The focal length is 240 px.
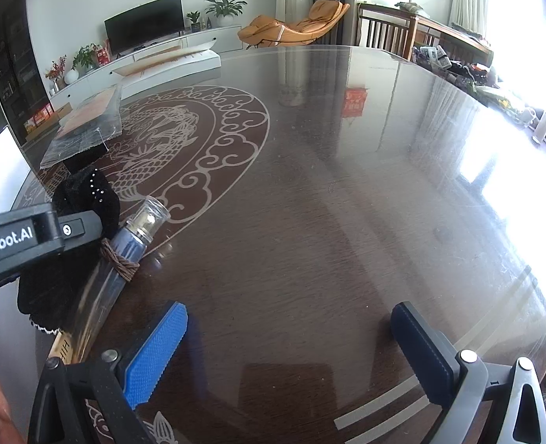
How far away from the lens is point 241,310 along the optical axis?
0.385ft

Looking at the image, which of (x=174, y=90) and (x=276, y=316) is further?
(x=174, y=90)

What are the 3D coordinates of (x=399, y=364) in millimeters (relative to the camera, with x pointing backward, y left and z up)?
(-93, -62, -70)

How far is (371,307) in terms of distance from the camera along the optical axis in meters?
0.114

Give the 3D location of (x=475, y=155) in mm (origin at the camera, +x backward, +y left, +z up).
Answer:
(-203, -237, 84)

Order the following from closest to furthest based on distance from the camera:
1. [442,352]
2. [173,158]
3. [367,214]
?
[442,352]
[367,214]
[173,158]

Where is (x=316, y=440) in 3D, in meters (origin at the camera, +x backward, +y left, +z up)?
(-0.074, -0.018, -0.097)

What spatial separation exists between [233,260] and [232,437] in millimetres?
96

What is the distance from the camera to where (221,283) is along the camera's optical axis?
0.127 metres

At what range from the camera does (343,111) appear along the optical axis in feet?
0.809

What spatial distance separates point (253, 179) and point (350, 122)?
131 millimetres

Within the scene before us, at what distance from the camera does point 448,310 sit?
0.106 meters

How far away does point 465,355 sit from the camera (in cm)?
5.3

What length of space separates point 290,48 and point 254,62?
15.7 centimetres

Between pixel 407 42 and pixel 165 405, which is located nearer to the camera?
pixel 165 405

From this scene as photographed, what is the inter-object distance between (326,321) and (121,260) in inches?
4.49

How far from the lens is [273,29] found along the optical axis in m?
1.426

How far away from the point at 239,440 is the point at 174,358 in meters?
0.052

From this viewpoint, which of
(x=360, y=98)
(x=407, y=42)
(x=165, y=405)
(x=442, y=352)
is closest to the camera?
(x=442, y=352)

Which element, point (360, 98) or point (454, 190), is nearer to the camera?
point (454, 190)

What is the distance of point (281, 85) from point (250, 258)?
26.8 cm

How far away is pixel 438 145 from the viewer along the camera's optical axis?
20.8 cm

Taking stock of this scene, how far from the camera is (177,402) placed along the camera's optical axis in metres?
0.087
